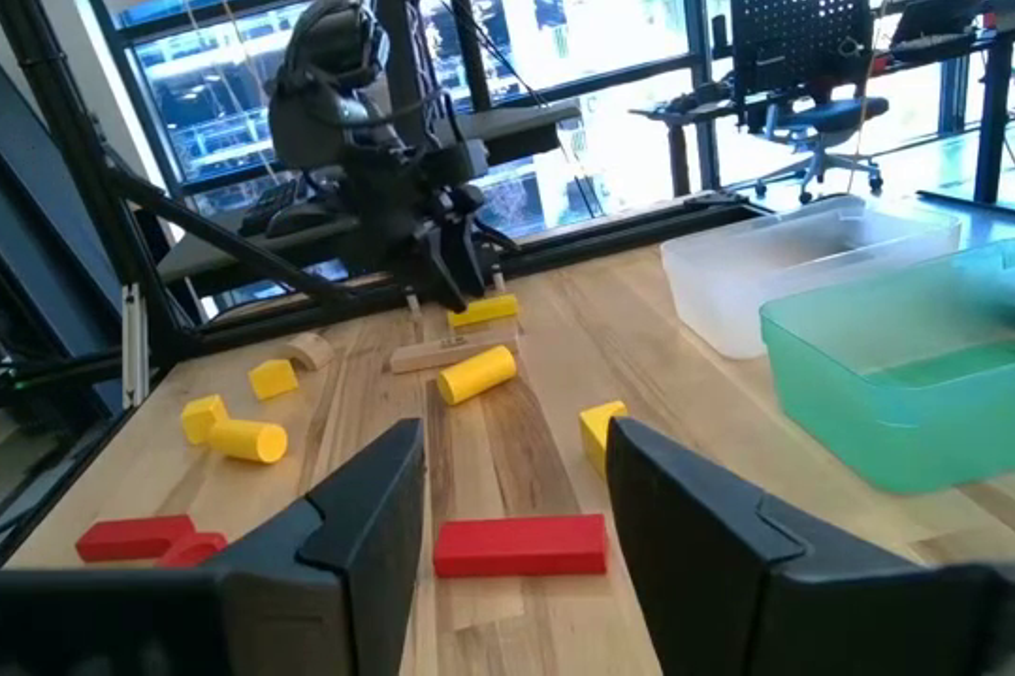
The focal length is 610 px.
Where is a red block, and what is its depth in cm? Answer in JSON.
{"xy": [556, 545], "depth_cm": 31.2}
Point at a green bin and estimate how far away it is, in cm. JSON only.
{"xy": [912, 349], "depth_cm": 40.8}
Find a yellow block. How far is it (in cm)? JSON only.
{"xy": [272, 377], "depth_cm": 58.8}
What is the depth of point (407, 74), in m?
0.51
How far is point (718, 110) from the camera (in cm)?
243.2
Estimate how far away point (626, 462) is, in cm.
9.4
